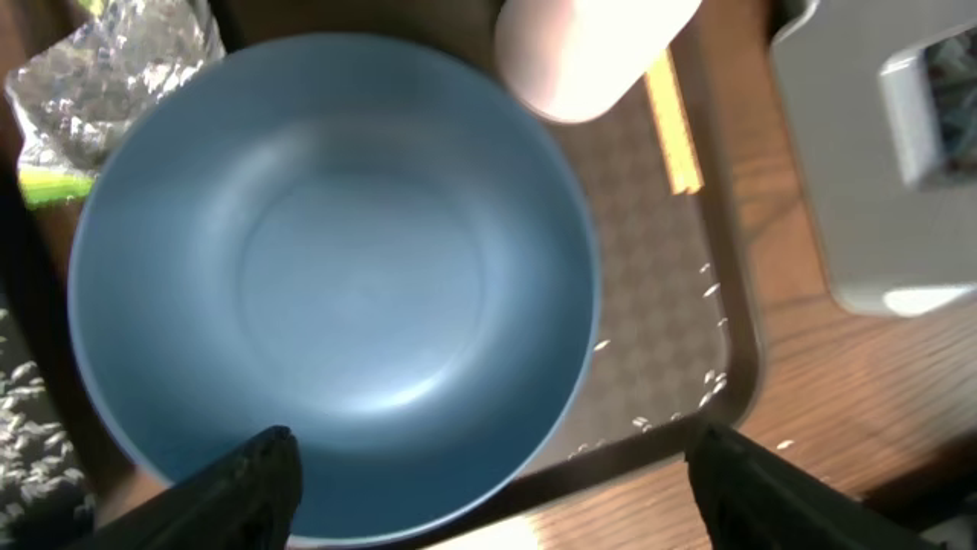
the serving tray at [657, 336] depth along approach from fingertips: 15.9 centimetres.
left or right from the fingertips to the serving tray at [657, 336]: Right.
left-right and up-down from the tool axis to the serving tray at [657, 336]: Right 9.1 centimetres and down 7.7 centimetres.
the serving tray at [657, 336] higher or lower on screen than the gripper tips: Higher.
